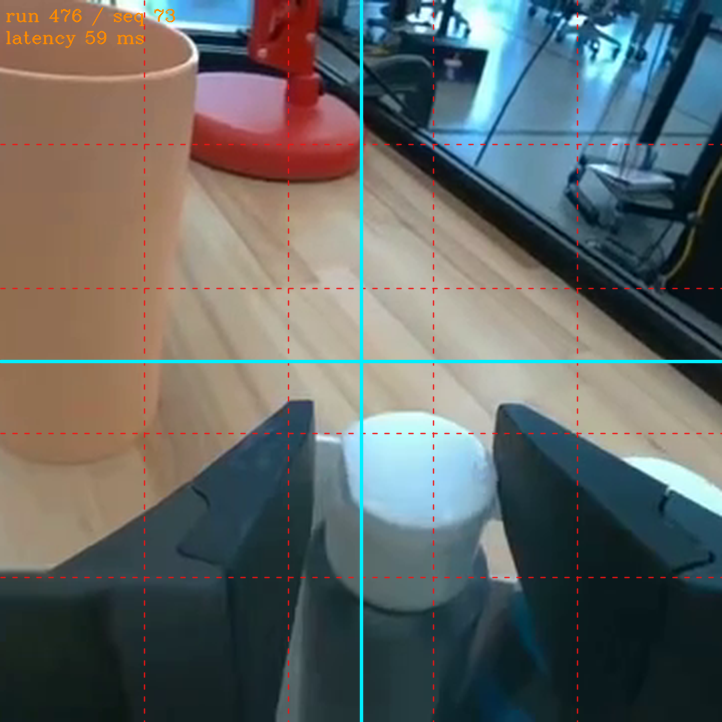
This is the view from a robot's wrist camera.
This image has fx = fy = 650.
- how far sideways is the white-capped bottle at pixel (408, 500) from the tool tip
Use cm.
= 0.2 left
